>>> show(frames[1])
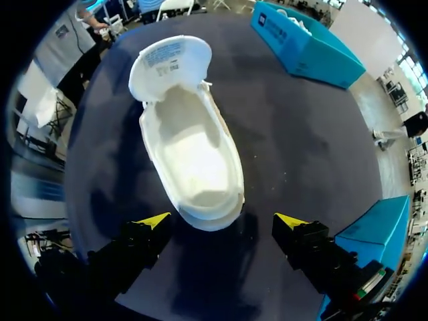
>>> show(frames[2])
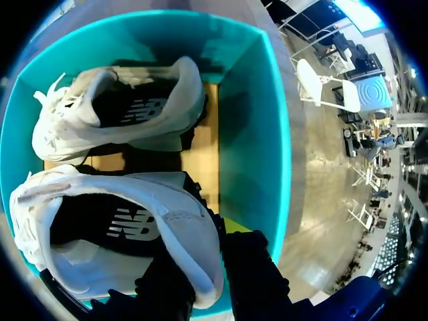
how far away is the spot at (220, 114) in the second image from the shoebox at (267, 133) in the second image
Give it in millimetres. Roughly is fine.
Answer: 117
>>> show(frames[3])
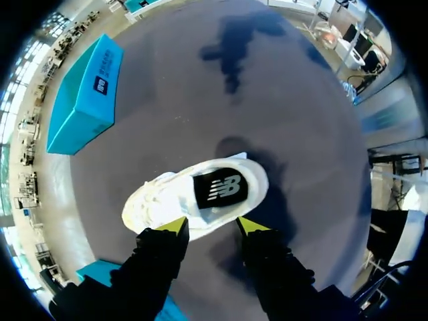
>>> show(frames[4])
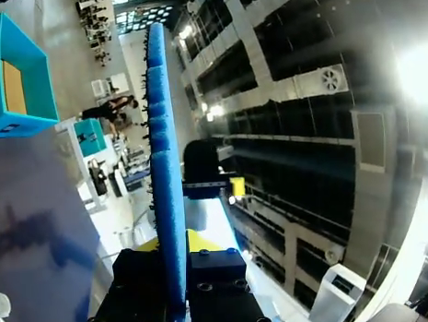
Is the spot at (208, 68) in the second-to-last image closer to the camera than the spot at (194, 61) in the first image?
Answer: No
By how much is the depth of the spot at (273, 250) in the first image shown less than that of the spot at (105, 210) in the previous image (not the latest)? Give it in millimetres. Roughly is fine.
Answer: 109
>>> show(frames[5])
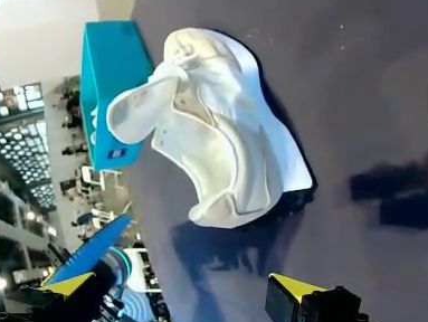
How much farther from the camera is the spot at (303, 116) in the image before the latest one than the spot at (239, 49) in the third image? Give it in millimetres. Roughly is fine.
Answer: 4906
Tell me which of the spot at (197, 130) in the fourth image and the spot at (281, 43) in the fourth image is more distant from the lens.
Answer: spot at (197, 130) in the fourth image
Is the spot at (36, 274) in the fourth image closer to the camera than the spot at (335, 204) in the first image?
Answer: No
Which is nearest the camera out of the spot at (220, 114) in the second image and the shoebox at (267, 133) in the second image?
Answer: shoebox at (267, 133) in the second image
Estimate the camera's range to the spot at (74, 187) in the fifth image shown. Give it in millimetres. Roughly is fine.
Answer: 6162
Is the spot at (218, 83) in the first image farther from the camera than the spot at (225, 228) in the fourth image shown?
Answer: No
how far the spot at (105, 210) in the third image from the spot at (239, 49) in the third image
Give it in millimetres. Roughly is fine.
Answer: 572
